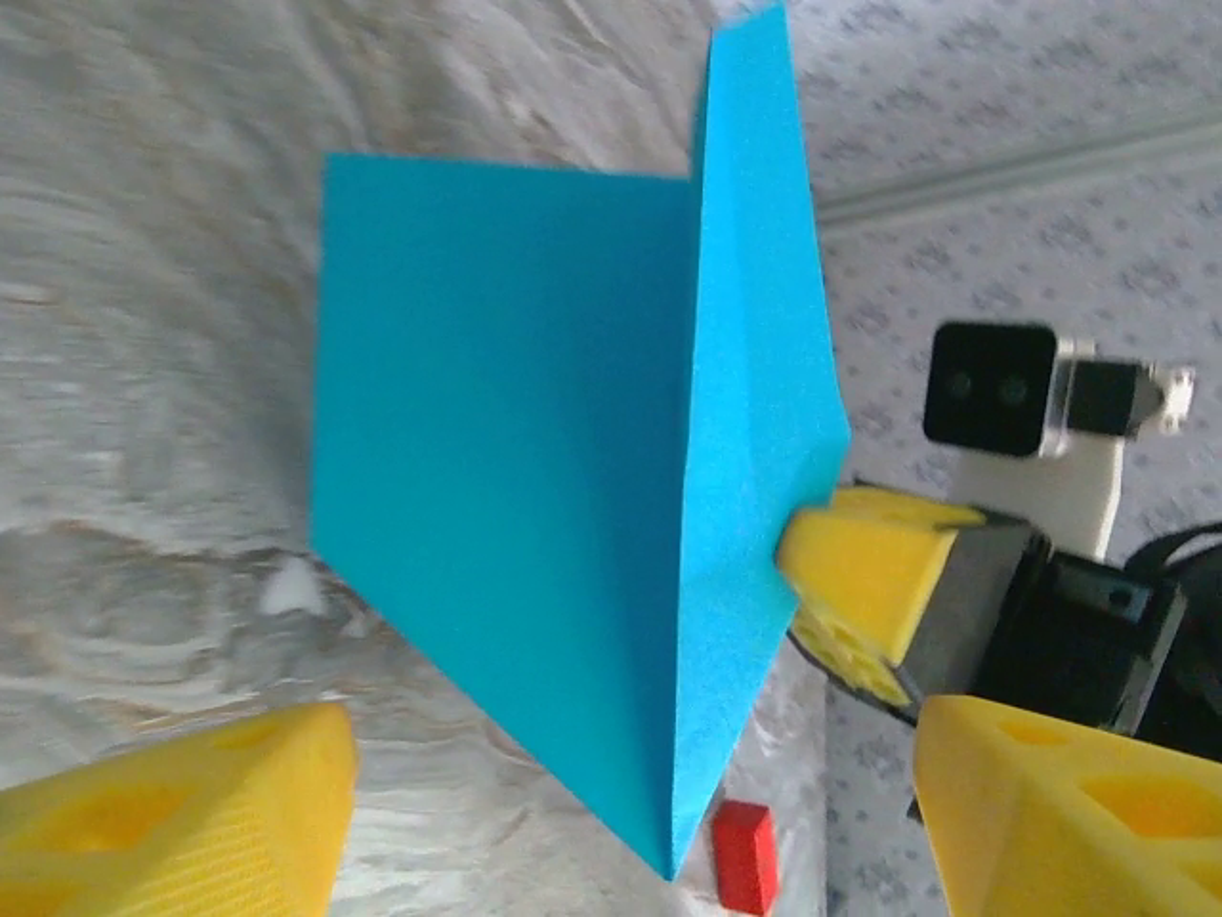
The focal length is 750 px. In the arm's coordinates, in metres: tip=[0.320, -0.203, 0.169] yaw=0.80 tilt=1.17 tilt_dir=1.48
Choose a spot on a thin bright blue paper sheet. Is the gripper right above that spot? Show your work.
Thin bright blue paper sheet: pixel (579, 415)
Where the gripper would land: (36, 673)
Gap right in the image ~ 0.057 m
Gap up in the image ~ 0.059 m
Image right, in the arm's axes = (cos(yaw), sin(yaw)) = (cos(0.80), sin(0.80)) = (0.697, 0.717)
Image up, in the arm's axes = (-sin(yaw), cos(yaw)) = (-0.717, 0.697)
Move = gap right * image right + gap up * image up = 0.057 * (0.697, 0.717) + 0.059 * (-0.717, 0.697) = (-0.003, 0.082) m
Goal = tip + move = (0.320, -0.203) + (-0.003, 0.082) = (0.317, -0.121) m
Distance to move = sqrt((-0.003)**2 + 0.082**2) = 0.082 m
Lined up (within 0.02 m)? 0.082 >= 0.02, so no
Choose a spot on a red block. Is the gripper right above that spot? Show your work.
Red block: pixel (745, 841)
Where the gripper would land: (36, 673)
Gap right in the image ~ 0.383 m
Gap up in the image ~ -0.135 m
Image right, in the arm's axes = (cos(yaw), sin(yaw)) = (cos(0.80), sin(0.80)) = (0.697, 0.717)
Image up, in the arm's axes = (-sin(yaw), cos(yaw)) = (-0.717, 0.697)
Move = gap right * image right + gap up * image up = 0.383 * (0.697, 0.717) + (-0.135) * (-0.717, 0.697) = (0.364, 0.181) m
Goal = tip + move = (0.320, -0.203) + (0.364, 0.181) = (0.684, -0.022) m
Distance to move = sqrt(0.364**2 + 0.181**2) = 0.407 m
Lined up (within 0.02 m)? 0.407 >= 0.02, so no
